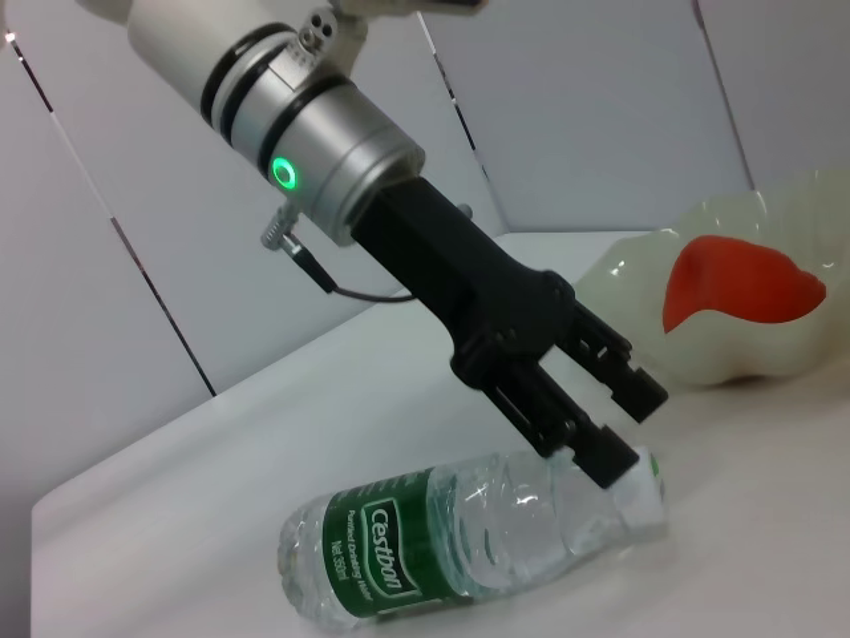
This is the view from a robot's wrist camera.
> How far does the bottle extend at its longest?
17.5 cm
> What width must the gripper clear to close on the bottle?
6.0 cm
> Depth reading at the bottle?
33.7 cm
